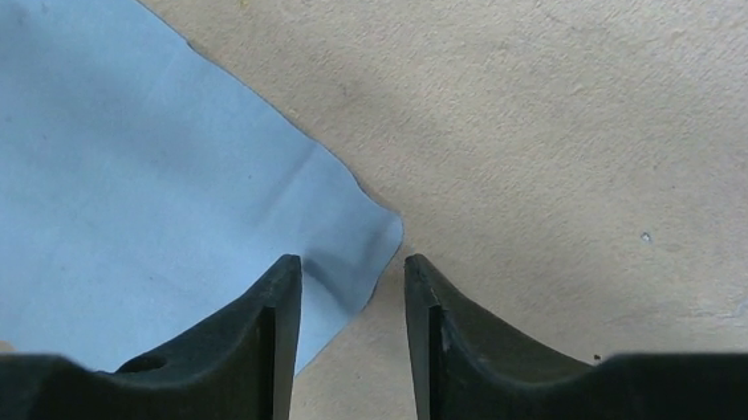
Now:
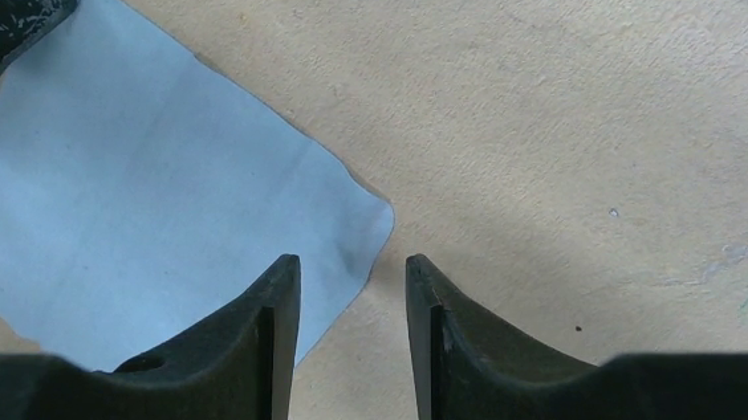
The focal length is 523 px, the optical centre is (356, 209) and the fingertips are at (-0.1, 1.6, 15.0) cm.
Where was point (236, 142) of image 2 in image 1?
[232, 141]
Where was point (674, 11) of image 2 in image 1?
[734, 18]
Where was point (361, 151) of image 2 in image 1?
[370, 158]
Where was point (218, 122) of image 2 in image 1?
[212, 118]
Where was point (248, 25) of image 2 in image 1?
[249, 11]
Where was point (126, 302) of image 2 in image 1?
[107, 307]
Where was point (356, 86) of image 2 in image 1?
[368, 86]
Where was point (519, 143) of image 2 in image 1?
[547, 157]
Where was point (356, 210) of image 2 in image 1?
[362, 221]
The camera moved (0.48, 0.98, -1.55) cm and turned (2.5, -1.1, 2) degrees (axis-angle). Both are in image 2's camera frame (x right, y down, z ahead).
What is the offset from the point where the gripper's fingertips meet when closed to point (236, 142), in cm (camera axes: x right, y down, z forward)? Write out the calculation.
Same point in image 1: (232, 141)
Lens distortion: small
With the camera's turn undone = (232, 141) rotated by (-2.5, 1.1, -2) degrees = (241, 168)
Disparity in y = 168 - 142 = 26 px
Pixels from centre = 168 - 209 = -41 px
Depth = (focal length * move down - pixels from centre * move ahead) / disparity = (523 * 0.98 - (-41) * (-1.55)) / 26 = (512.54 - 63.55) / 26 = 448.99 / 26 = 17.3 cm
Right of the camera = (x - centre x) * depth / focal length = (236 - 356) * 17.3 / 523 = -4.0 cm
Down from the camera = (y - centre y) * depth / focal length = (142 - 209) * 17.3 / 523 = -2.2 cm
From the fingertips = (right, down, depth) - fingertips = (-4.0, -2.2, 17.3) - (-0.1, 1.6, 15.0) = (-3.9, -3.8, 2.3) cm
Would the fingertips close on that exact spot? no
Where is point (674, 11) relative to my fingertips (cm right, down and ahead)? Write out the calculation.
Same point in image 1: (734, 18)
Lens distortion: small
With the camera's turn undone = (734, 18) rotated by (-2.5, 1.1, -2) degrees = (737, 28)
Disparity in x = 737 - 674 = 63 px
Pixels from centre = 737 - 356 = 381 px
Depth = (focal length * move right - pixels from centre * move ahead) / disparity = (523 * 0.48 - 381 * (-1.55)) / 63 = (251.04 - (-590.55)) / 63 = 841.59 / 63 = 13.4 cm
Right of the camera ≈ 8.3 cm
Down from the camera ≈ -5.2 cm
From the fingertips = (right, down, depth) - fingertips = (8.3, -5.2, 13.4) - (-0.1, 1.6, 15.0) = (8.4, -6.8, -1.6) cm
Would the fingertips close on that exact spot? no
